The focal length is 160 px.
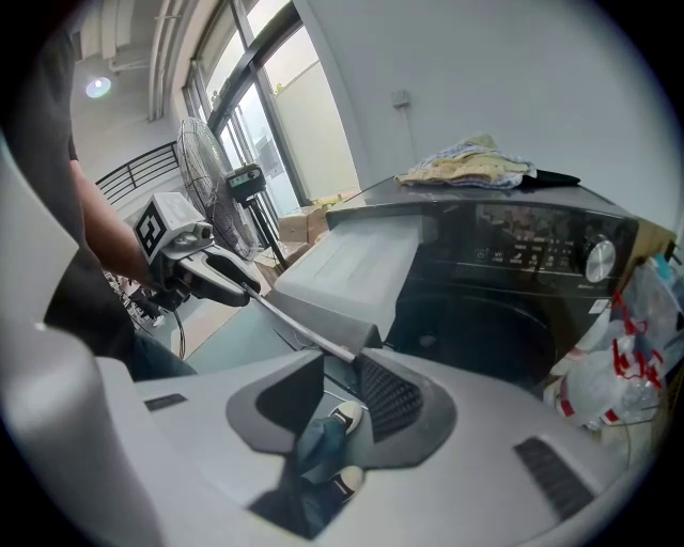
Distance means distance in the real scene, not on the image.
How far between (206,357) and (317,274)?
76.33 inches

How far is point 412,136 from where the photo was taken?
0.658 meters

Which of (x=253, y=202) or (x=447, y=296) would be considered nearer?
(x=447, y=296)

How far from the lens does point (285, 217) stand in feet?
4.956

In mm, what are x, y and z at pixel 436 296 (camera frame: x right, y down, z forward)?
(165, 43, 258)

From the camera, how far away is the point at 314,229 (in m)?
1.366

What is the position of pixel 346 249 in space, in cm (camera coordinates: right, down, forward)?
(0.7, -3.5, 24.9)

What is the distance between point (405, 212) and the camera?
0.243 m

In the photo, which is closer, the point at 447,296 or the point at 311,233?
the point at 447,296

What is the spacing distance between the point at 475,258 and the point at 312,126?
1.703 meters

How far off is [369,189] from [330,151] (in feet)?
3.870

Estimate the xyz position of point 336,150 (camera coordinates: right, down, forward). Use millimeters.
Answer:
(-53, -1069, 1220)

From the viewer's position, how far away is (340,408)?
67.4 centimetres

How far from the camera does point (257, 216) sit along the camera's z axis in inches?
31.20

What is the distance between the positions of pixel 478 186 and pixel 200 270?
0.443 m

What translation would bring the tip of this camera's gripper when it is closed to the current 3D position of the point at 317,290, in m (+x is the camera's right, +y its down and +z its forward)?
(-0.022, -0.032, 0.081)

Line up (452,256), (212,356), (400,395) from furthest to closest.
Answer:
(212,356) → (452,256) → (400,395)

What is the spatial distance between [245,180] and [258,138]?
169.2 centimetres

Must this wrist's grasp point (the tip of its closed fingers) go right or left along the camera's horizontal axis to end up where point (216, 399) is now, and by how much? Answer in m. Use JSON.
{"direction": "left", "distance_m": 0.037}

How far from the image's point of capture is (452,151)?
303 millimetres

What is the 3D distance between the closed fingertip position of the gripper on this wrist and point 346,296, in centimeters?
6.5

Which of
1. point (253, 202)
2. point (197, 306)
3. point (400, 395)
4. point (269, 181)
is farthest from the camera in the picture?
point (197, 306)

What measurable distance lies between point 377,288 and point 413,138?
934 millimetres

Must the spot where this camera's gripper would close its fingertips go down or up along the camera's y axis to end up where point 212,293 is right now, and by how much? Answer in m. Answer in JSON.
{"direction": "up", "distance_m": 0.025}

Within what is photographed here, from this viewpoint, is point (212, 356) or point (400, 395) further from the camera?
point (212, 356)

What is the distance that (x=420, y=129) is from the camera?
2.016 ft

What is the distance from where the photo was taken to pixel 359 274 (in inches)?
7.35
